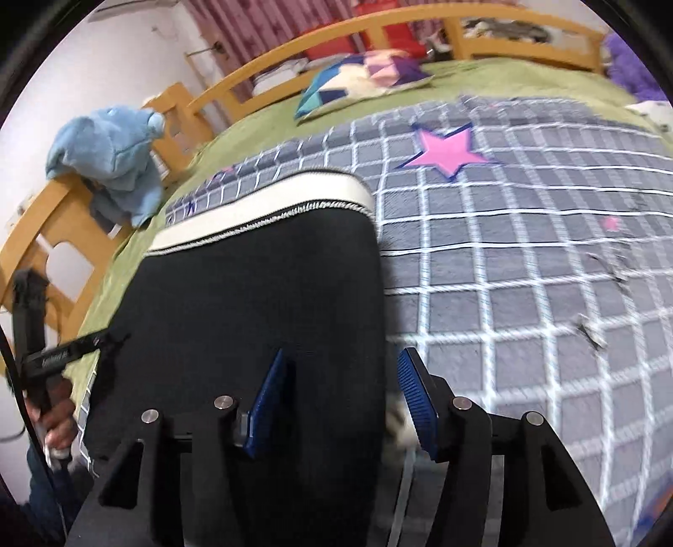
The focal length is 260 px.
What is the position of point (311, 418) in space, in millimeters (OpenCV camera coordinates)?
(-13, 56, 102)

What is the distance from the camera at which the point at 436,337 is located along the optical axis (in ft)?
0.517

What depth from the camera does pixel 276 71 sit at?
4.518 ft

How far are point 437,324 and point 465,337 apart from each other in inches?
0.84

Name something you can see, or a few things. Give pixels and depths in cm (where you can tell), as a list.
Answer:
- light blue plush toy (114, 156)
- green bedspread (261, 122): 74.4 cm
- patchwork cushion (362, 80): 49.1 cm
- pants (261, 295)
- wooden-railed bed (261, 72)
- blanket (526, 274): 15.5 cm

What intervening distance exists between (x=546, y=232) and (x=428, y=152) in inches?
6.98

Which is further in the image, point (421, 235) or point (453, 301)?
point (421, 235)

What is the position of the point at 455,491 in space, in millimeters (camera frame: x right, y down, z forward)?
(27, 48, 42)

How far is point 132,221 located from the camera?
61.4 cm

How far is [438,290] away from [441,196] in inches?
4.22

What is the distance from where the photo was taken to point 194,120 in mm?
865

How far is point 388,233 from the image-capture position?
227mm

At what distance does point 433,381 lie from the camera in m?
0.088

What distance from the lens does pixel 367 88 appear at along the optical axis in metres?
0.496

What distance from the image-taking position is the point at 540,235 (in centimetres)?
16.6

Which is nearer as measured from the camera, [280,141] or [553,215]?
[553,215]

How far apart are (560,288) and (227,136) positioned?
43.49 inches

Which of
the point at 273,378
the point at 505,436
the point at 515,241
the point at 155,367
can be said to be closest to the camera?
the point at 505,436
